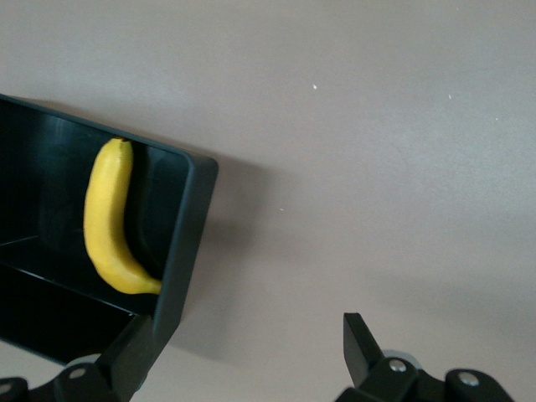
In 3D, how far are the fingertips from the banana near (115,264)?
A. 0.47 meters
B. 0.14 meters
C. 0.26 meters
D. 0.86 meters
C
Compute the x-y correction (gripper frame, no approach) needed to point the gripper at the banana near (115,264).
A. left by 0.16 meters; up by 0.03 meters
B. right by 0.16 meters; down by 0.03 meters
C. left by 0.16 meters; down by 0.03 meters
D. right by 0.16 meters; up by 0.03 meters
C
